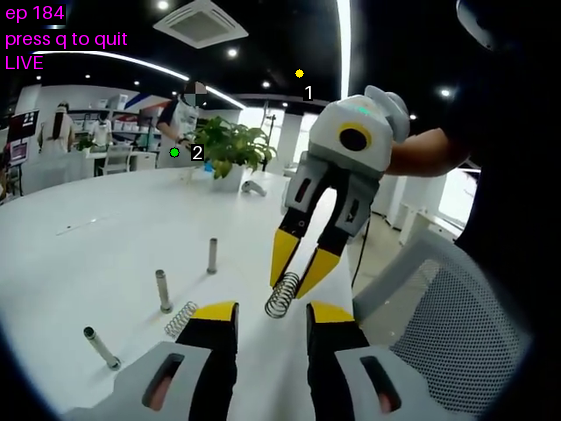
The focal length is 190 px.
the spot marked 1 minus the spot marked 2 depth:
192 centimetres.
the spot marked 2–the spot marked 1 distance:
352 centimetres.
